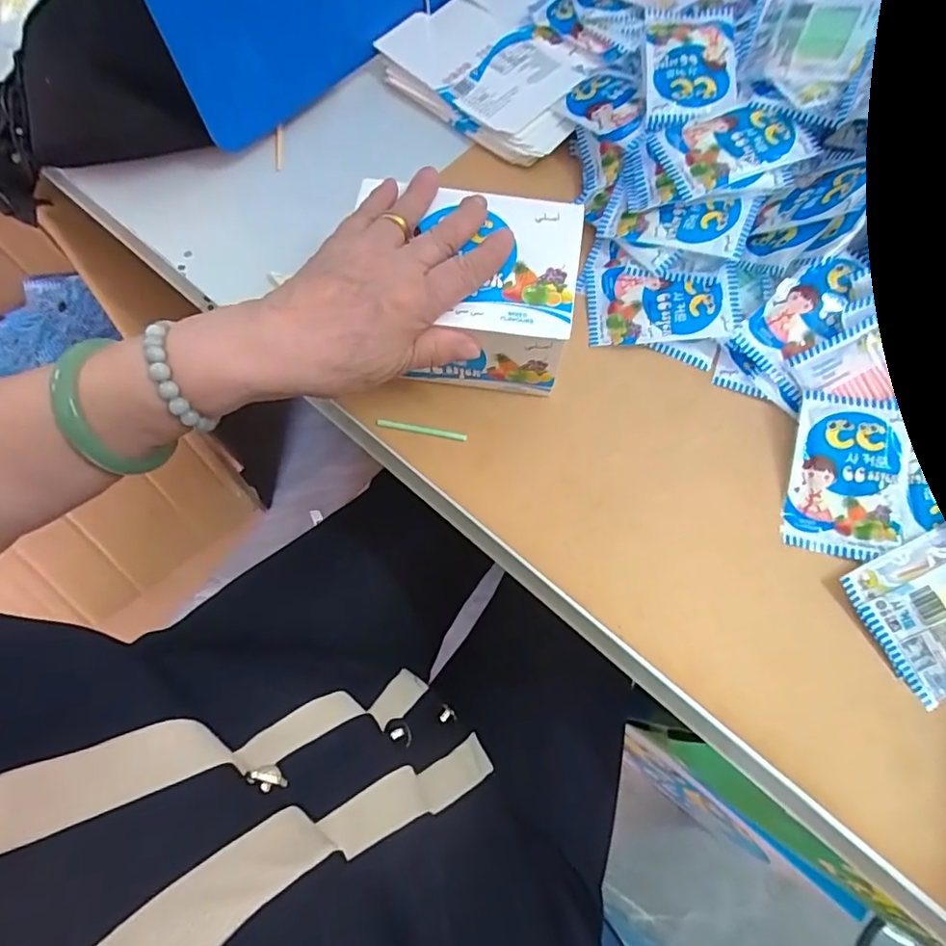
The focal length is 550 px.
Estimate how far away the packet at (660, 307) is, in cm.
39.6
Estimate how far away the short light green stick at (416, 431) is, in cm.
36.8
